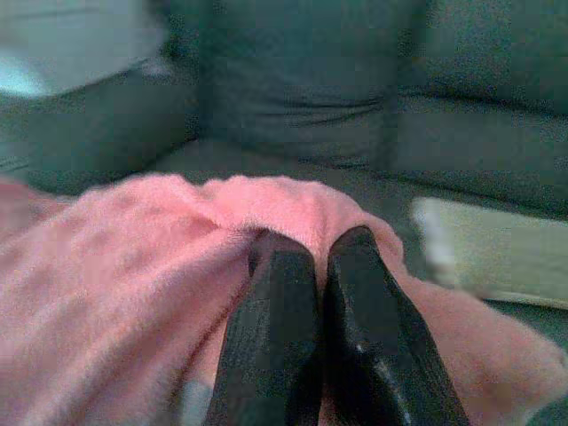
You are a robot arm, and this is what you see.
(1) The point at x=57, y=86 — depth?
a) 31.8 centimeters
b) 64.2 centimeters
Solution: b
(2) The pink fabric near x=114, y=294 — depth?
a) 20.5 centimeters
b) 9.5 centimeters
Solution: b
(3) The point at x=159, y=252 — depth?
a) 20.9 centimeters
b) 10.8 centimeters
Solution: b
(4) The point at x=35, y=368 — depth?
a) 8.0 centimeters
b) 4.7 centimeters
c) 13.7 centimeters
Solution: a
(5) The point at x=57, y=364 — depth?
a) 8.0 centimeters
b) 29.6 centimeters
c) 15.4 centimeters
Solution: a
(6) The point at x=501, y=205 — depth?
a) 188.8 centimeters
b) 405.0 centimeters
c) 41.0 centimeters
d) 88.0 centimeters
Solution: d
